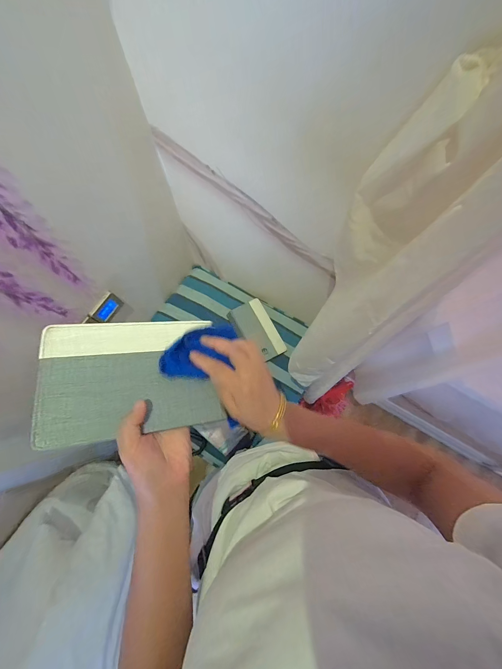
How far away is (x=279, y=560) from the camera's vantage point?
19.6 centimetres

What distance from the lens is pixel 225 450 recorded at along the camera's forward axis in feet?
2.824

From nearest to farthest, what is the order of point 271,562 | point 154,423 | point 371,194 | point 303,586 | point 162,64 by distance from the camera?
point 303,586 < point 271,562 < point 154,423 < point 371,194 < point 162,64

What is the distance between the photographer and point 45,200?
18.38 inches

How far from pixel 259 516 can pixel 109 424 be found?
7.49 inches

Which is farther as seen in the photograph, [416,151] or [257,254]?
[257,254]

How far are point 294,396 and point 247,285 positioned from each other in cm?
46.1

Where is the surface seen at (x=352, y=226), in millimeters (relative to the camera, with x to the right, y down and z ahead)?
(169, -180, 431)

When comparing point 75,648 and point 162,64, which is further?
point 75,648

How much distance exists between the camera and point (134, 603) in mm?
252

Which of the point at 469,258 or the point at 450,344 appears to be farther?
the point at 450,344

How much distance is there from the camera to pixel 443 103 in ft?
0.825

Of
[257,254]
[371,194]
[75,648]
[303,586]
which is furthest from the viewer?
[257,254]

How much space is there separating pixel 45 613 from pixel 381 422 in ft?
4.426

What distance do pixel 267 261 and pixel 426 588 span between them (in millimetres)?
792

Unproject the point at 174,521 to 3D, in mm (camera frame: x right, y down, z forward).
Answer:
(-80, 194, 269)

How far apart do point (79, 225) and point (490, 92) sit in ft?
2.178

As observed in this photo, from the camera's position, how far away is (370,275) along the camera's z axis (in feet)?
1.486

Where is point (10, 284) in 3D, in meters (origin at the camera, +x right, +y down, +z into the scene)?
(-0.444, -0.093, 0.477)

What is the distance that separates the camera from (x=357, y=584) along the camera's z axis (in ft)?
0.523

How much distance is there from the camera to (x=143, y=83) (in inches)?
18.31

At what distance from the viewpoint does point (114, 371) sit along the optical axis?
281 mm

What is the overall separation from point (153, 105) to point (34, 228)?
12.59 inches
